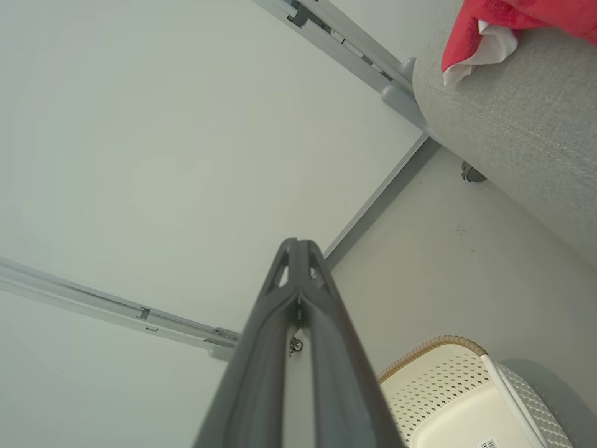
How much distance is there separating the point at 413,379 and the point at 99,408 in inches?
29.33

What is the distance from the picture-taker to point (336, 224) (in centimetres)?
91.4

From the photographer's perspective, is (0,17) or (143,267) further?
(143,267)

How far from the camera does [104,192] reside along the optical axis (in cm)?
78.5

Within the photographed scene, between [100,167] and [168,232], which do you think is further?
[168,232]

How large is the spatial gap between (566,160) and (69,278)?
118.1cm

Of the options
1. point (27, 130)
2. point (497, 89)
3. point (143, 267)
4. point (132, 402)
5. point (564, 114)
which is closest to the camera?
point (564, 114)

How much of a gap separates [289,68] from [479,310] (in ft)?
2.032

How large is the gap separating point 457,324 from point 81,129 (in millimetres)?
920

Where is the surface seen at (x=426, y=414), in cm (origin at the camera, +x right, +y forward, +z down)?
(21.4, 50.9, 31.8)

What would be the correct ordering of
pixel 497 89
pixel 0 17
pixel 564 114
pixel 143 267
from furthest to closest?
1. pixel 143 267
2. pixel 0 17
3. pixel 497 89
4. pixel 564 114

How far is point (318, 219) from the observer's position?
89.9 cm

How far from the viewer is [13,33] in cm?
57.4

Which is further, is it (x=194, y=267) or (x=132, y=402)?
(x=194, y=267)

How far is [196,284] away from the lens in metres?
0.990

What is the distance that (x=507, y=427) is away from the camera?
1.401ft

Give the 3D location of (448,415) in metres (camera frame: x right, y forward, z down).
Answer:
(0.244, 0.496, 0.312)

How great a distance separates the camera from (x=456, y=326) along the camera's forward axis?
1.890 ft

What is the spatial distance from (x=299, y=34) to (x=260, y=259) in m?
0.618

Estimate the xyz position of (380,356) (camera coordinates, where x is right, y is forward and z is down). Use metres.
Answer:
(0.188, 0.706, 0.307)

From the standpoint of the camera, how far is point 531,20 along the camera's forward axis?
205mm

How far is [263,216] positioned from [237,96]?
0.329 m

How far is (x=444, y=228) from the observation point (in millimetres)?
694
